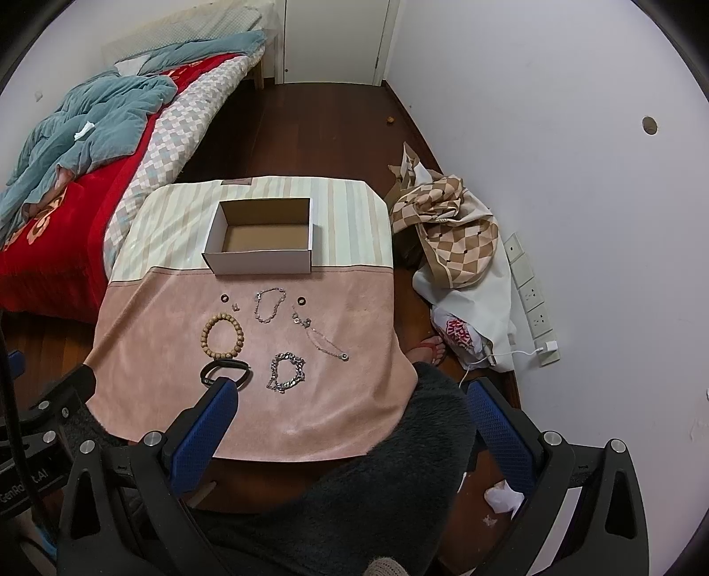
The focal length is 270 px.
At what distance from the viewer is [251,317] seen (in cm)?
41.9

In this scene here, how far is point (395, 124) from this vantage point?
155.9 cm

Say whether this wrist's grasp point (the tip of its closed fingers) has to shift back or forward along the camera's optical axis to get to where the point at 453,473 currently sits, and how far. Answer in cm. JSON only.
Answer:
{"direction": "forward", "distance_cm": 14.8}

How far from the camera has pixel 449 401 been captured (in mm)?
361

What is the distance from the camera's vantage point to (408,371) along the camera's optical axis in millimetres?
447

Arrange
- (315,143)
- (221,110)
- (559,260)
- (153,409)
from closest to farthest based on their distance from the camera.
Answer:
1. (153,409)
2. (559,260)
3. (315,143)
4. (221,110)

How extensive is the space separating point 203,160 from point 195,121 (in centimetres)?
62.6

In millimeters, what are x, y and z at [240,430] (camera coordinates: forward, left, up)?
(341, 164, -189)

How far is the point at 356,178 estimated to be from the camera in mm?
1245

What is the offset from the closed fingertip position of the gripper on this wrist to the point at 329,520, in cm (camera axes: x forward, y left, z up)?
(12.1, 3.0, -22.9)

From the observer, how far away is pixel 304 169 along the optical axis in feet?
4.043

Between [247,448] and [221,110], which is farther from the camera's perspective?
[221,110]

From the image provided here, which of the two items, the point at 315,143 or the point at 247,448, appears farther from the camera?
the point at 315,143

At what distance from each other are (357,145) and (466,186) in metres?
0.688

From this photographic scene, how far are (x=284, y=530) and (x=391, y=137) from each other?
5.967 ft

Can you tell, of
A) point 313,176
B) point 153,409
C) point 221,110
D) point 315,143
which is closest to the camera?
point 153,409

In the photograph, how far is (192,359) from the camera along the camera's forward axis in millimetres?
373

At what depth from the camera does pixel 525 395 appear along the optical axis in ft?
2.445

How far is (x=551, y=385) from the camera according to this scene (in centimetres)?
63.3

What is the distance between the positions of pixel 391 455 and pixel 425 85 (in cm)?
175.7

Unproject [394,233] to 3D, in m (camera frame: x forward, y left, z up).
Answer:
(0.863, -0.133, 0.219)

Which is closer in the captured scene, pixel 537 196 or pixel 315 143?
pixel 537 196

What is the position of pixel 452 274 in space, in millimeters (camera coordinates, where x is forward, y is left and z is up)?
(770, -291, 76)

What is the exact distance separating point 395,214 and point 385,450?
2.384 feet

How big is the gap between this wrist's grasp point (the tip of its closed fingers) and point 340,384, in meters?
0.277

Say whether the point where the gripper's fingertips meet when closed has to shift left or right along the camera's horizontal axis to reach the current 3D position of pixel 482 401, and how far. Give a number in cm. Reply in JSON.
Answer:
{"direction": "right", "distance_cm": 5.1}

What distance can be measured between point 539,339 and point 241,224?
33.80 inches
